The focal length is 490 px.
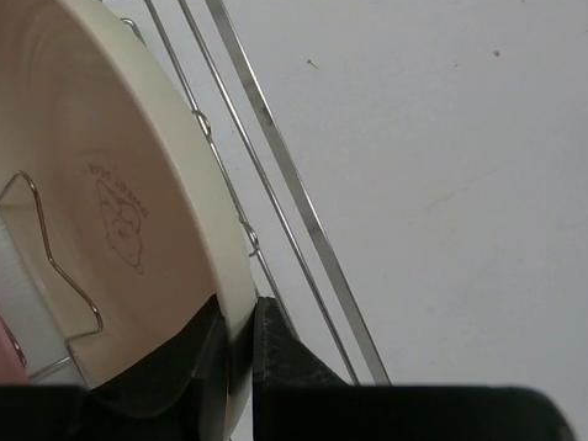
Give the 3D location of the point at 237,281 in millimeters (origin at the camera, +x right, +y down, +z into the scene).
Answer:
(-15, 16, 127)

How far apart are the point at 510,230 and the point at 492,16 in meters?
0.205

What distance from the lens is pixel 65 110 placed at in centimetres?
17.3

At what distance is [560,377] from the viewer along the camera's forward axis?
1.546 feet

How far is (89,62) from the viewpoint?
0.496 ft

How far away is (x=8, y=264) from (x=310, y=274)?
0.665 ft

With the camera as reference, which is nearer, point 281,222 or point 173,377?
point 173,377

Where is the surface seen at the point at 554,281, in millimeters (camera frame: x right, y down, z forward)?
(252, 60, 483)

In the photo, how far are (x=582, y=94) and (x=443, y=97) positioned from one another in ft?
0.629

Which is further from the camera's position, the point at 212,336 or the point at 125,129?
the point at 125,129

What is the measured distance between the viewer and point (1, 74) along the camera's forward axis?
17.8 cm

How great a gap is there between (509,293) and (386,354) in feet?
0.484

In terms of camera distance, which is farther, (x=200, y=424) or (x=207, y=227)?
(x=207, y=227)

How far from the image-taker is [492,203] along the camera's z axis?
45.7 centimetres

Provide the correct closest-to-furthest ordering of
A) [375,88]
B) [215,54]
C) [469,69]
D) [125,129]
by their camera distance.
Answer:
[125,129] → [215,54] → [375,88] → [469,69]

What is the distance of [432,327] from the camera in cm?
40.9

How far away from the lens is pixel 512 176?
472 millimetres

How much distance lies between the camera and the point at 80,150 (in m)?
0.178

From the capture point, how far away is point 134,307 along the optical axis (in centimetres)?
19.7

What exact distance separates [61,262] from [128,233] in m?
0.069

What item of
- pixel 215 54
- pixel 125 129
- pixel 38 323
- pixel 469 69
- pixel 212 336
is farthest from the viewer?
pixel 469 69

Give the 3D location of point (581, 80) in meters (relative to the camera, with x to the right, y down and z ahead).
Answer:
(0.299, -0.145, 0.534)

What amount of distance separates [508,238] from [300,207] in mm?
218
